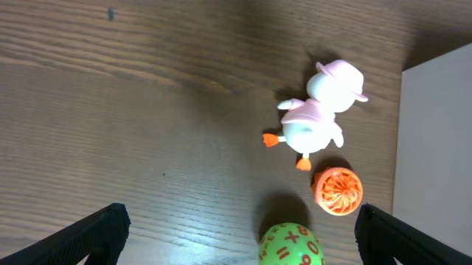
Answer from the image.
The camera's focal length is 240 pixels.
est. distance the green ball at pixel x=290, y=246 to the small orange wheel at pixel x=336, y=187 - 8.3 cm
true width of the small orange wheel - 5.4 cm
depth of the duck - 23.4 cm
